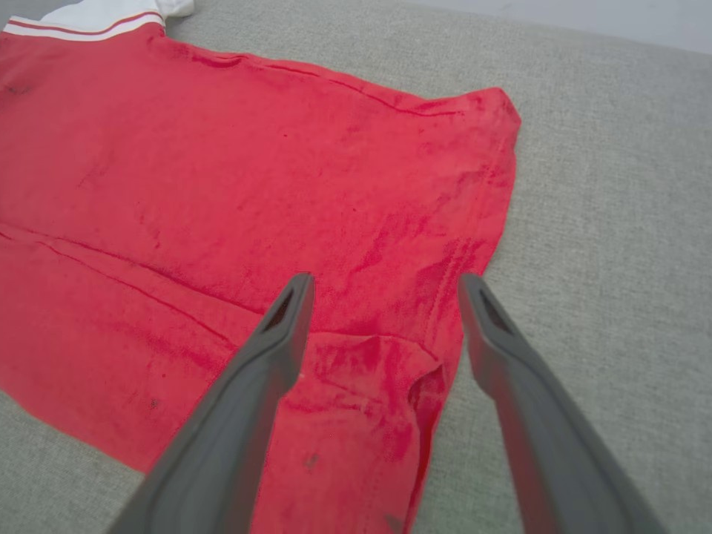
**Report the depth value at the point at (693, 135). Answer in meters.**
0.206

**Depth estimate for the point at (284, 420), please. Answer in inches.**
6.2

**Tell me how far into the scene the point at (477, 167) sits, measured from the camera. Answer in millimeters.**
201

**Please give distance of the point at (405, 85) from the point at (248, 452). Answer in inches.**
9.5

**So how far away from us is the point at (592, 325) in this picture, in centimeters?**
16.2

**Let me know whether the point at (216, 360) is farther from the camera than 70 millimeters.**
yep

